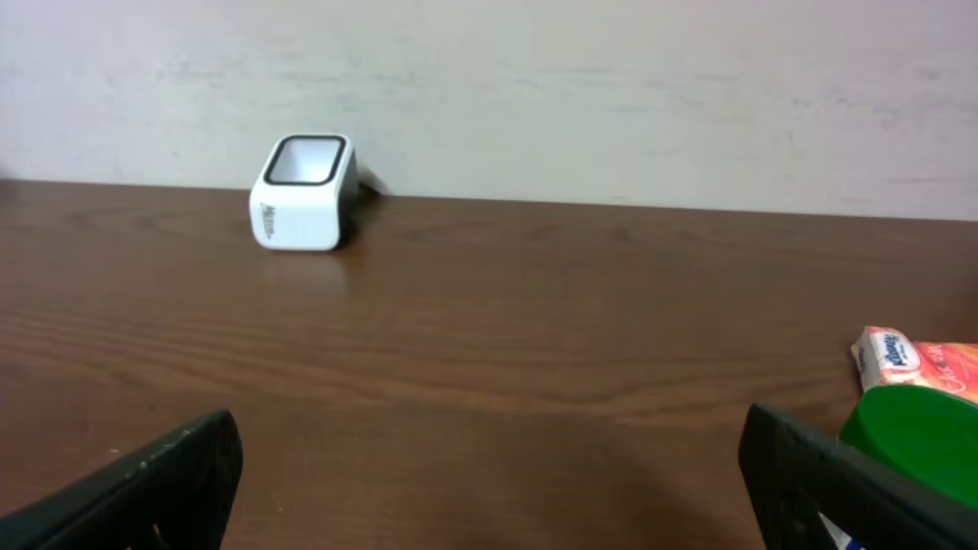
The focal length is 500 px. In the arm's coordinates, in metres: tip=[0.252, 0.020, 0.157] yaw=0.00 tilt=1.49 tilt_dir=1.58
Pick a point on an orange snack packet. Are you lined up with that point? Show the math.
Orange snack packet: pixel (902, 361)
Spot straight below the gripper: below the picture
Gap right in the picture ≈ 0.268 m
Gap up in the picture ≈ 0.188 m
Picture right, in the arm's axes = (cos(yaw), sin(yaw)) = (cos(0.00), sin(0.00)) = (1.000, 0.000)
Picture up, in the arm's axes = (-sin(yaw), cos(yaw)) = (0.000, 1.000)
Move = gap right × picture right + gap up × picture up = 0.268 × (1.000, 0.000) + 0.188 × (0.000, 1.000) = (0.268, 0.188) m
New position = tip + move = (0.252, 0.020) + (0.268, 0.188) = (0.520, 0.208) m
Distance to move = √(0.268² + 0.188²) = 0.327 m
Lined up (within 0.02 m)? 0.327 ≥ 0.02, so no
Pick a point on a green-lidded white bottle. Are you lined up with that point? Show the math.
Green-lidded white bottle: pixel (917, 431)
Spot straight below the gripper: below the picture
Gap right in the picture ≈ 0.181 m
Gap up in the picture ≈ 0.085 m
Picture right, in the arm's axes = (cos(yaw), sin(yaw)) = (cos(0.00), sin(0.00)) = (1.000, 0.000)
Picture up, in the arm's axes = (-sin(yaw), cos(yaw)) = (0.000, 1.000)
Move = gap right × picture right + gap up × picture up = 0.181 × (1.000, 0.000) + 0.085 × (0.000, 1.000) = (0.181, 0.085) m
New position = tip + move = (0.252, 0.020) + (0.181, 0.085) = (0.433, 0.105) m
Distance to move = √(0.181² + 0.085²) = 0.200 m
Lined up (within 0.02 m)? 0.200 ≥ 0.02, so no
